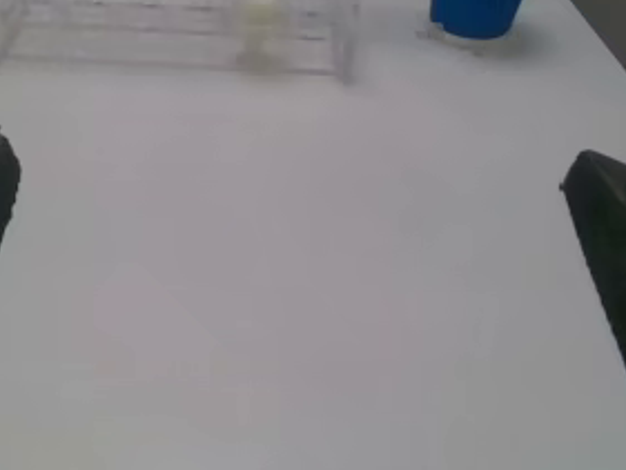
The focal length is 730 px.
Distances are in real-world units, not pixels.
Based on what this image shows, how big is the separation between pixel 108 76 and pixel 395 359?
26.4cm

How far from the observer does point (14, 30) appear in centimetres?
45.1

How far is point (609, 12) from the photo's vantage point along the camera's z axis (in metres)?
1.61

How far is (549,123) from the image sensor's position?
0.46 meters

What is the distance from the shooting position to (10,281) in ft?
1.04

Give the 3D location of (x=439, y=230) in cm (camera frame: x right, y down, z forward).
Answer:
(6.3, -0.3, 37.4)

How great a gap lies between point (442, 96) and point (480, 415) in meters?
0.24

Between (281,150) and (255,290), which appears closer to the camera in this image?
(255,290)

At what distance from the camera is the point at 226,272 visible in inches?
13.21

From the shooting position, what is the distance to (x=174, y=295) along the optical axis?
0.32 metres

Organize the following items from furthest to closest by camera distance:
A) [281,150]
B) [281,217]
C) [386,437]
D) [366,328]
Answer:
1. [281,150]
2. [281,217]
3. [366,328]
4. [386,437]

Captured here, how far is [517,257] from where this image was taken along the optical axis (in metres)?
0.37

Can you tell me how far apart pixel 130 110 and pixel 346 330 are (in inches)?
7.85

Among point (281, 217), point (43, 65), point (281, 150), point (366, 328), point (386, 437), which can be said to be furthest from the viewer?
point (43, 65)

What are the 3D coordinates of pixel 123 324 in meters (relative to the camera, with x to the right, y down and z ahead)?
(-0.082, 0.038, 0.306)

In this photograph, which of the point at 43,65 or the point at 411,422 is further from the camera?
the point at 43,65

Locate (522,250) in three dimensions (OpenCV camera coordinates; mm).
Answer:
(102, 7, 371)

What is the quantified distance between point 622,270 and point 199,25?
39.2 cm

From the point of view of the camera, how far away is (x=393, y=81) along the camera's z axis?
18.89 inches

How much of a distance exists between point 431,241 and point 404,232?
0.045 ft

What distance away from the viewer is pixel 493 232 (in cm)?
37.7

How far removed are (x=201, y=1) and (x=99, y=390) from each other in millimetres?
281

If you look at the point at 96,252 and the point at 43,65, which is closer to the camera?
the point at 96,252
